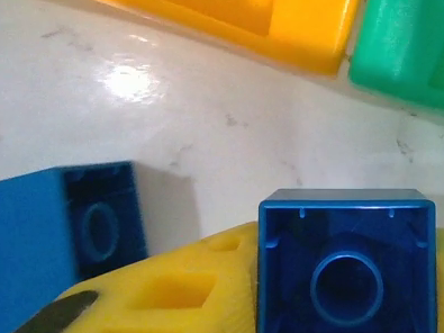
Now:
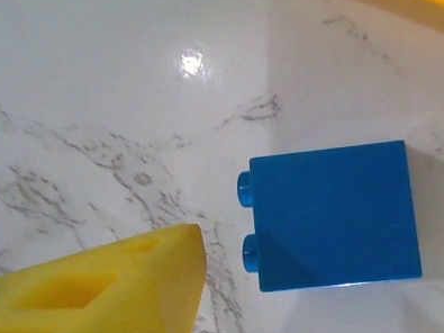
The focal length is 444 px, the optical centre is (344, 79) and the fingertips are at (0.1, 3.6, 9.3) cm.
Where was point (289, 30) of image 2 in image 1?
[6, 50]
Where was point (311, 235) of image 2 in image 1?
out of view
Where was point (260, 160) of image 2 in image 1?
out of view
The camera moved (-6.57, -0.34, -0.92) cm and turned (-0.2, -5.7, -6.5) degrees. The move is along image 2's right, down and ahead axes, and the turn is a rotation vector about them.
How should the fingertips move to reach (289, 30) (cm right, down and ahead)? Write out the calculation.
Same point in image 1: (6, 50)
Lens distortion: small
Without the rotation = (6, 50) rotated by (0.2, 5.7, 6.5) degrees = (76, 17)
Disparity in x = 76 − 289 = -213 px
Pixels from centre = 76 − 344 = -268 px
Depth = (focal length × move right − pixels from centre × move ahead) ÷ disparity = (444 × (-6.57) − (-268) × (-0.92)) ÷ (-213) = (-2917.08 − 246.56) ÷ (-213) = -3163.64 ÷ (-213) = 14.9 cm
Right of the camera = (x − centre x) × depth ÷ focal length = (289 − 344) × 14.9 ÷ 444 = -1.8 cm
Down from the camera = (y − centre y) × depth ÷ focal length = (30 − 79) × 14.9 ÷ 444 = -1.6 cm
Offset = (right, down, depth) − fingertips = (-1.8, -1.6, 14.9) − (0.1, 3.6, 9.3) = (-1.9, -5.2, 5.6) cm
Between the fingers? no
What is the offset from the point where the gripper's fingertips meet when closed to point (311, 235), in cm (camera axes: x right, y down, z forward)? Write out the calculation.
Same point in image 1: out of view, so can't triangulate
Depth by eye ≈ 10.4 cm
Right of the camera = (x − centre x) × depth ÷ focal length = (311 − 344) × 10.4 ÷ 444 = -0.8 cm
Down from the camera = (y − centre y) × depth ÷ focal length = (235 − 79) × 10.4 ÷ 444 = 3.7 cm
Offset = (right, down, depth) − fingertips = (-0.8, 3.7, 10.4) − (0.1, 3.6, 9.3) = (-0.9, 0.1, 1.1) cm
Between the fingers? maybe
